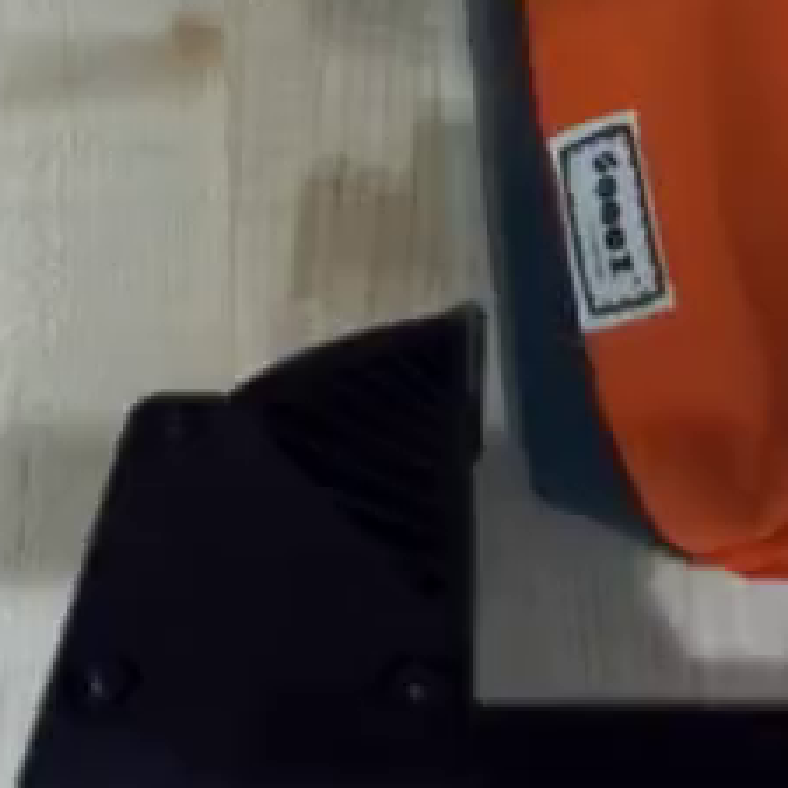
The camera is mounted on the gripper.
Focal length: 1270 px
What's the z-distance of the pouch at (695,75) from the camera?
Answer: Roughly 20.8 centimeters from the viewpoint.
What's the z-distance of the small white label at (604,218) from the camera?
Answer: Roughly 22.7 centimeters from the viewpoint.
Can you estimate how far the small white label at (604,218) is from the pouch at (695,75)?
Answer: Straight line: 3.2 centimeters.
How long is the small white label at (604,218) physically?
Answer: About 3.6 centimeters, I think.
